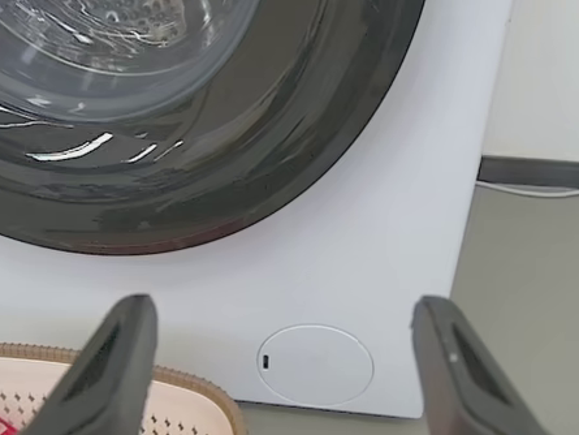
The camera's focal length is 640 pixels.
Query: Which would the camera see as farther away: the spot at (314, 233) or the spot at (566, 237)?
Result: the spot at (566, 237)
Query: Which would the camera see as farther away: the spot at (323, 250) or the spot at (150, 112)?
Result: the spot at (323, 250)
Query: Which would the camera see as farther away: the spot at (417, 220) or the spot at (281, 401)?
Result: the spot at (281, 401)
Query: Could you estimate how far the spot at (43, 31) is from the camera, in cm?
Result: about 45.4 cm
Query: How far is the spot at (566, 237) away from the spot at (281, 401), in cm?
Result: about 45.6 cm
